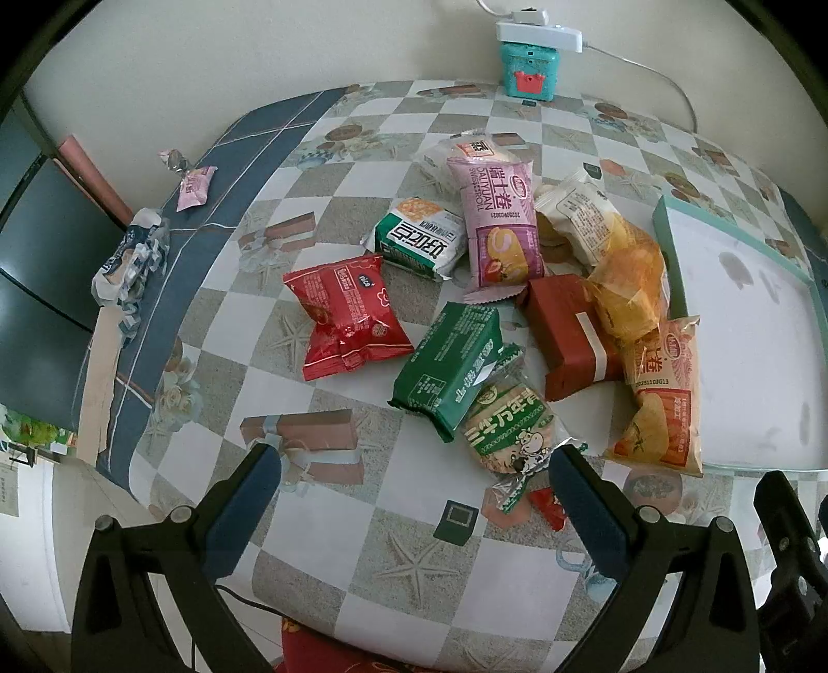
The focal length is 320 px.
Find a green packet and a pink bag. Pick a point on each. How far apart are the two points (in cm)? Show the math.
Green packet: at (438, 384), depth ≈ 16.2 cm
Pink bag: at (196, 180), depth ≈ 32.5 cm
Gap in the image plane ≈ 41.7 cm
Depth gap = 32.5 - 16.2 = 16.3 cm
Straight-line distance = sqrt(gap in the image plane^2 + depth gap^2) = sqrt(41.7^2 + 16.3^2) = 44.8 cm
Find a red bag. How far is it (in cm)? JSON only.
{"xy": [343, 295], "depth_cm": 19.1}
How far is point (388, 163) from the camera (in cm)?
29.2
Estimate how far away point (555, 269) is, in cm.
21.7
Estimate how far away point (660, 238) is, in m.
0.21
